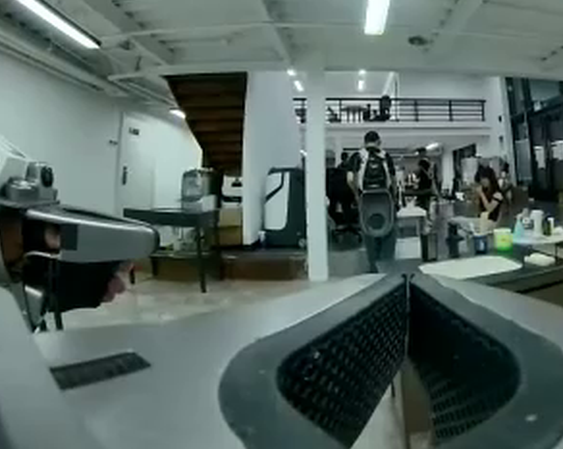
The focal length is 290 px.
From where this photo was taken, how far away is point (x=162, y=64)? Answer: 3.82 m
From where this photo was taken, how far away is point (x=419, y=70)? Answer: 3.06 m
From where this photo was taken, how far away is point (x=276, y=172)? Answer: 4.14 m
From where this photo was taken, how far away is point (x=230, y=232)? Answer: 4.08 m
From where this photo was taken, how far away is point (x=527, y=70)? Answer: 2.62 m
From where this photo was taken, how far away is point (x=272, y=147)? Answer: 4.37 m
